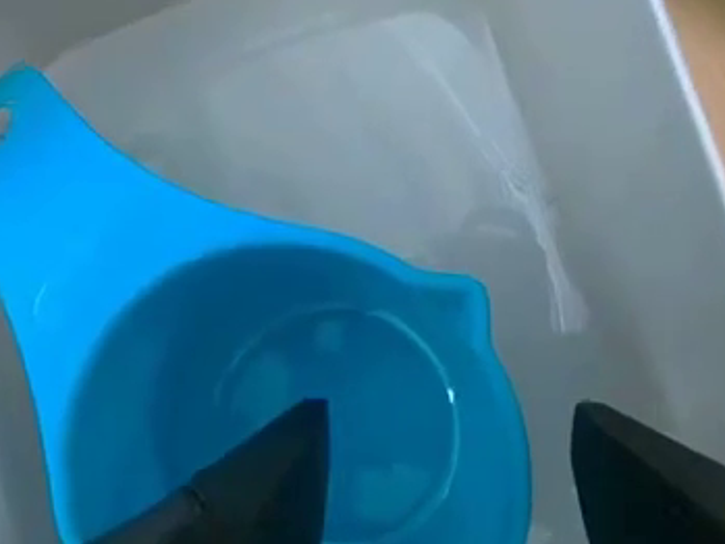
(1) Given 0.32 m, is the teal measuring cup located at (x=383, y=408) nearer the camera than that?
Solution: yes
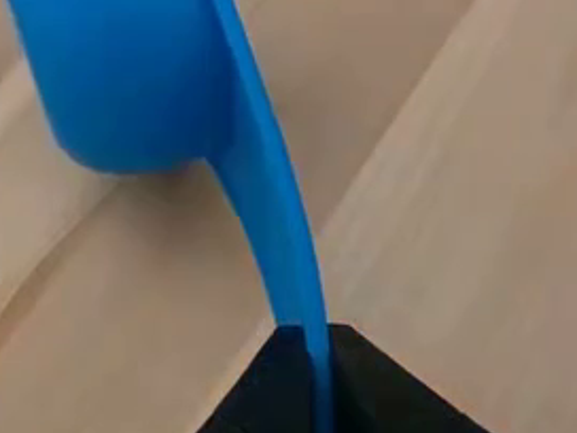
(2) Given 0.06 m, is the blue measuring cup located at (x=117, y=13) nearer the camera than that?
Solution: no
